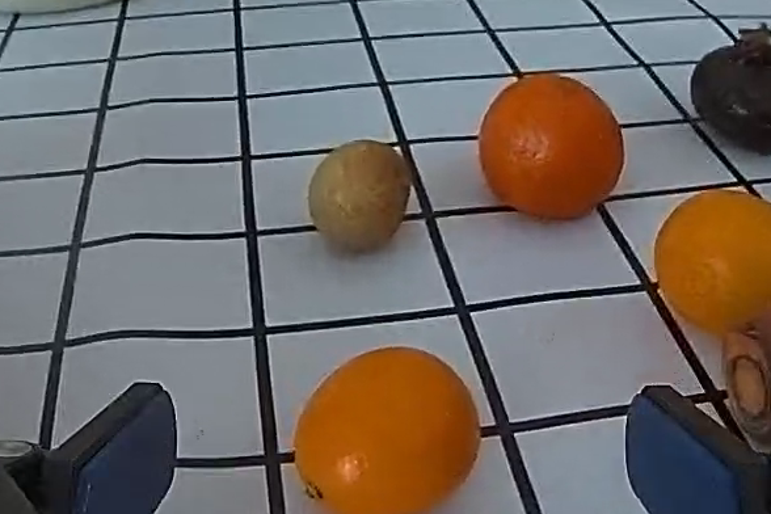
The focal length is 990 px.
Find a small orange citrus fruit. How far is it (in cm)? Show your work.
Location: (387, 435)
Opposite edges: (323, 507), (451, 367)
Apparent size = sqrt((451 - 323)^2 + (507 - 367)^2) = 190 px
True size ≈ 3.4 cm
Distance from the camera = focal length * true size / apparent size = 990 * 3.4 / 190 = 17.7 cm
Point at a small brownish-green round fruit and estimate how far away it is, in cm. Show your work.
Location: (358, 193)
Opposite edges: (359, 139), (359, 253)
Apparent size = 253 - 139 = 114 px
True size ≈ 2.9 cm
Distance from the camera = focal length * true size / apparent size = 990 * 2.9 / 114 = 25.2 cm
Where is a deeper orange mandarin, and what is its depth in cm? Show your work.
Location: (551, 147)
Opposite edges: (484, 114), (618, 181)
Apparent size = sqrt((618 - 484)^2 + (181 - 114)^2) = 150 px
True size ≈ 4.0 cm
Distance from the camera = focal length * true size / apparent size = 990 * 4.0 / 150 = 26.4 cm
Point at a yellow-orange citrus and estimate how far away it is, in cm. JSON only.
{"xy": [732, 258], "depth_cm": 20.7}
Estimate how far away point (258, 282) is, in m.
0.243
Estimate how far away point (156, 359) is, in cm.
21.6
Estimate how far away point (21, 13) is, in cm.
39.6
